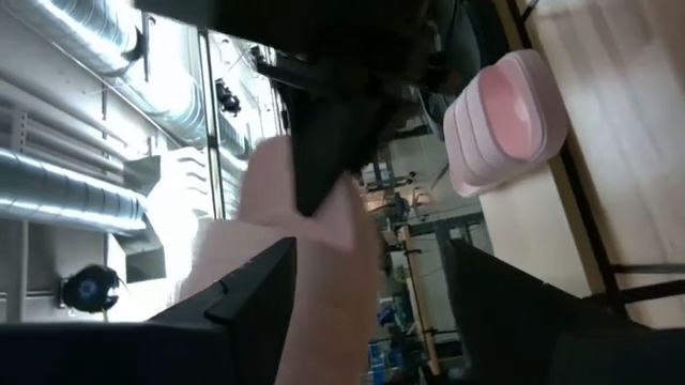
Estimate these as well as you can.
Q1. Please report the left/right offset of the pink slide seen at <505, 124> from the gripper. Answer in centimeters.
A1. right by 12.6

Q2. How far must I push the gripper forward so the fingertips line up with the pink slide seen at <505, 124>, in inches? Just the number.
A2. 7.9

